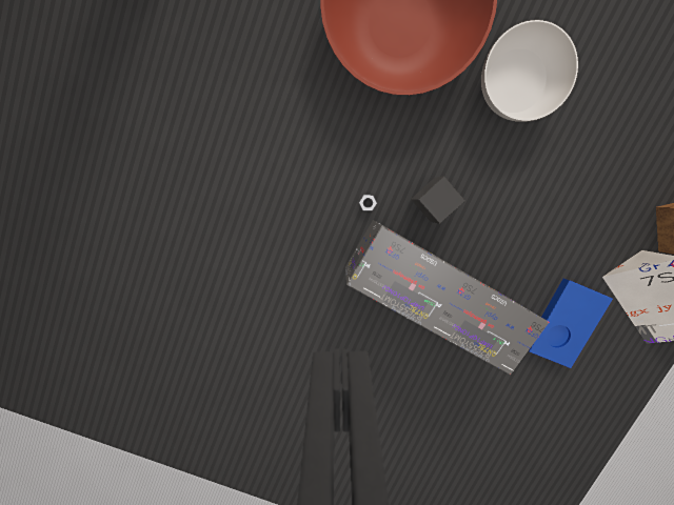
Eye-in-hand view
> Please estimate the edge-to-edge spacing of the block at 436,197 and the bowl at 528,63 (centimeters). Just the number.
7.8
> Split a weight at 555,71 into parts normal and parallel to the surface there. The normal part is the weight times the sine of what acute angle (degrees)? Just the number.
40
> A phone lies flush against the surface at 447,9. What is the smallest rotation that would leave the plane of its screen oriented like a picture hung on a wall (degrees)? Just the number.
62
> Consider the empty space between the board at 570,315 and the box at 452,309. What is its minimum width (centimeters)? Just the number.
4.8
